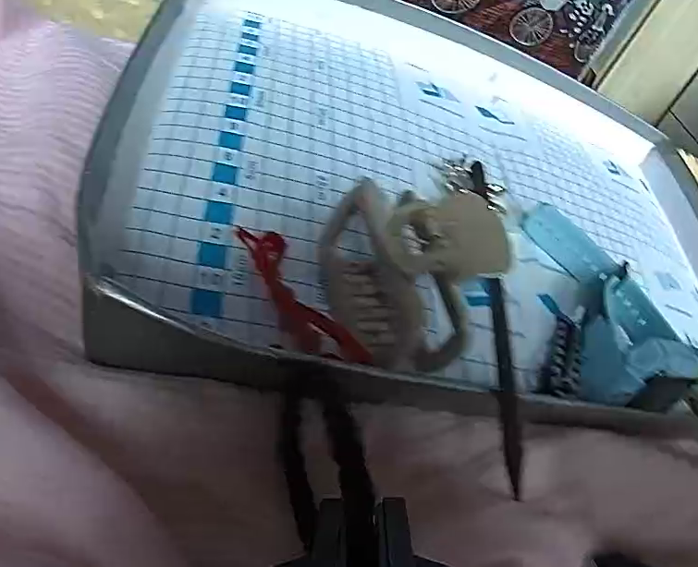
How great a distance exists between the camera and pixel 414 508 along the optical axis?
0.15m

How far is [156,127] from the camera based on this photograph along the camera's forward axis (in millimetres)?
215

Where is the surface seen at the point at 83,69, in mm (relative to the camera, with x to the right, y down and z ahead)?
(-112, -95, 213)

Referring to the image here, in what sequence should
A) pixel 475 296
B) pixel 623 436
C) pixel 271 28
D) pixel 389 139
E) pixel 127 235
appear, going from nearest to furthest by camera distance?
pixel 127 235 < pixel 623 436 < pixel 475 296 < pixel 389 139 < pixel 271 28

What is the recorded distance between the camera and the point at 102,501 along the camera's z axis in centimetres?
11.3

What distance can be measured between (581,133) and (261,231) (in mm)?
281

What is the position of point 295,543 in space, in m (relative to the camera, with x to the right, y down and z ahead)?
(-0.014, 0.065, 0.132)

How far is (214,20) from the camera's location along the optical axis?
0.28 metres

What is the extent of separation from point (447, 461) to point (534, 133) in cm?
25.1

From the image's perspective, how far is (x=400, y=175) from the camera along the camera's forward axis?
0.26 meters

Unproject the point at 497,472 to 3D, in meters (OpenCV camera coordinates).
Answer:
(0.049, 0.060, 0.173)

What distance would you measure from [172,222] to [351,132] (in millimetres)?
106

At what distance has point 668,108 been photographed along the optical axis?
3.920 ft

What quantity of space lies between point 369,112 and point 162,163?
4.57 inches

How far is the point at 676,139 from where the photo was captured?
3.827ft

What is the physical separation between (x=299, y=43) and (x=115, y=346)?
0.22 meters

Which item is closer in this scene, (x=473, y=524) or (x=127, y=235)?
(x=473, y=524)

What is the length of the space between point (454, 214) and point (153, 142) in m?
0.12

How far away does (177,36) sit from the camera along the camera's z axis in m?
0.24

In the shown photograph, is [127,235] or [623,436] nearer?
[127,235]

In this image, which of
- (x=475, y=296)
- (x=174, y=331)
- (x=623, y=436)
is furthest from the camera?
(x=475, y=296)

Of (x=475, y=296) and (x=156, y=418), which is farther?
(x=475, y=296)

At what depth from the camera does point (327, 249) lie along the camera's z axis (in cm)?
19.8
